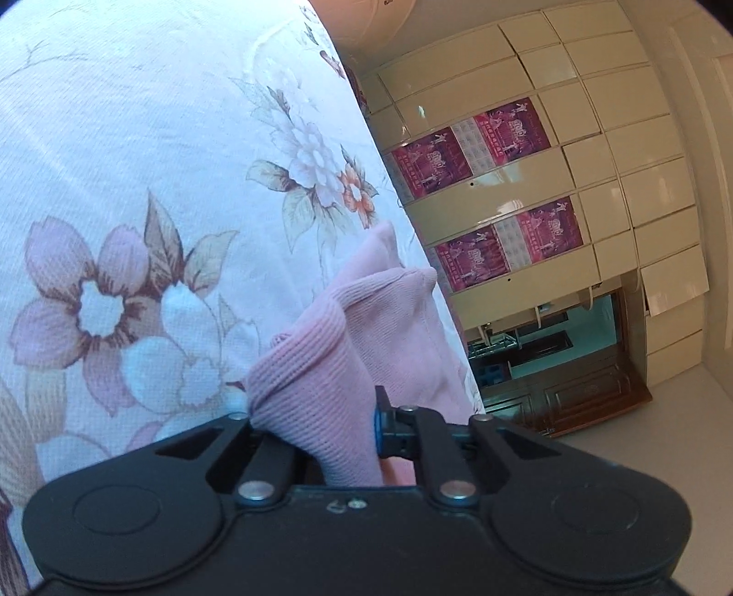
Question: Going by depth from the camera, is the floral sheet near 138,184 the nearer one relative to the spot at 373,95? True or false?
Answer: True.

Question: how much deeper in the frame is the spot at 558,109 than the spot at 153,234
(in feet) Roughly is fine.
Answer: 5

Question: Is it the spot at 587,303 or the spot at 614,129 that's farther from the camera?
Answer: spot at 587,303

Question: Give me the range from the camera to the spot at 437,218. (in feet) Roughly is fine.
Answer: 7

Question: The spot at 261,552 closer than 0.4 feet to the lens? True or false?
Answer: True.

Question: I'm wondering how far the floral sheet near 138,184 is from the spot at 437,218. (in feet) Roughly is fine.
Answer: 8

